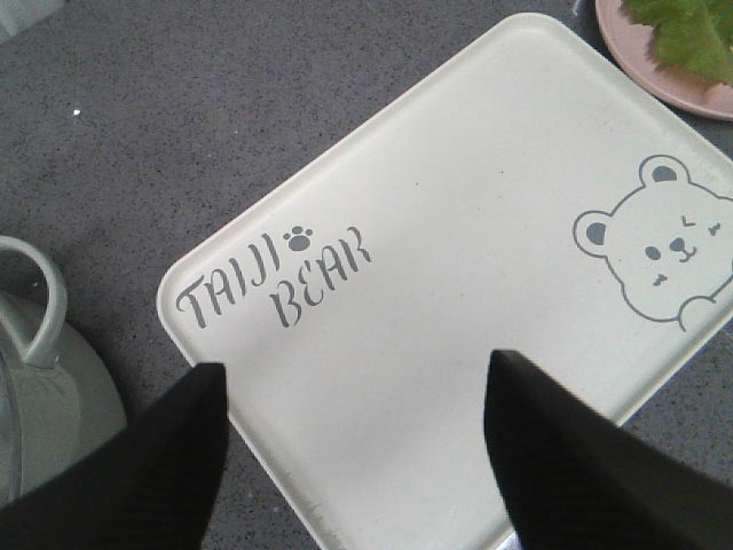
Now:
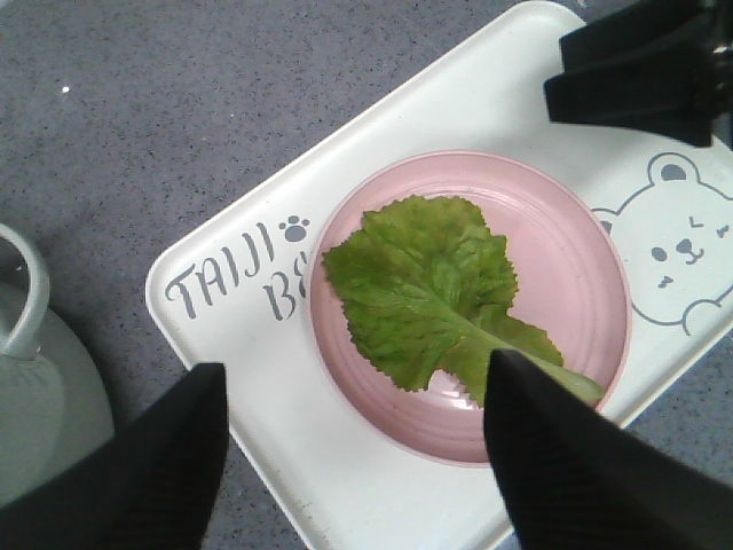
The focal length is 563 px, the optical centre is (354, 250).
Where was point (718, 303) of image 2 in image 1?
[713, 298]
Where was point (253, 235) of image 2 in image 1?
[259, 246]
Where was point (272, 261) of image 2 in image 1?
[277, 271]
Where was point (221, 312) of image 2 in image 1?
[230, 321]
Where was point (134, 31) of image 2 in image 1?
[140, 55]
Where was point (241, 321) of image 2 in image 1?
[249, 329]
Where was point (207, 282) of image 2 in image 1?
[216, 292]
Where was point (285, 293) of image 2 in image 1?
[291, 301]
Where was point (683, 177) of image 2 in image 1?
[673, 177]
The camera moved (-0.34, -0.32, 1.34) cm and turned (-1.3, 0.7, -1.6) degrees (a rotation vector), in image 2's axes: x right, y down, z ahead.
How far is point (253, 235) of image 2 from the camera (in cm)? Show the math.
Same point in image 1: (259, 246)
Lens distortion: small
With the camera's turn undone = (259, 246) rotated by (1.3, -0.7, 1.6) degrees = (252, 230)
Parallax in y = 230 − 235 = -5 px, too small to triangulate
Depth ≈ 39.1 cm
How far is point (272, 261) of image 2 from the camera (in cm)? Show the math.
Same point in image 1: (277, 271)
Lens distortion: small
With the camera's turn undone = (277, 271) rotated by (1.3, -0.7, 1.6) degrees = (270, 256)
Parallax in y = 256 − 261 = -5 px, too small to triangulate
Depth ≈ 38.6 cm
